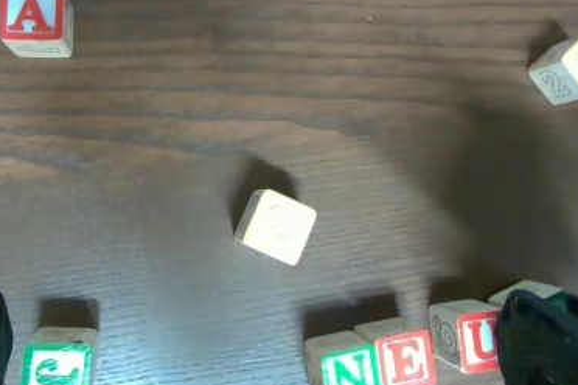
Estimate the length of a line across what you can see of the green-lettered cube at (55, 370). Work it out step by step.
Physical size ≈ 3.1 cm
Edge pixels: (22, 368), (92, 373)
Size in the image = √((92 − 22)² + (373 − 368)²) = 70 px
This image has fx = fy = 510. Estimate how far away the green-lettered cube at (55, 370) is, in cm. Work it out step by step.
Depth = focal length × physical size / size in the image = 510 × 3.1 / 70 = 22.6 cm
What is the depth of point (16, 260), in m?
0.259
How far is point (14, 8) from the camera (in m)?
0.238
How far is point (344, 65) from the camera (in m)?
0.304
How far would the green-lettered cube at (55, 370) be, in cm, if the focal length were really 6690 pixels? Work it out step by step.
Depth = focal length × physical size / size in the image = 6690 × 3.1 / 70 = 296.3 cm
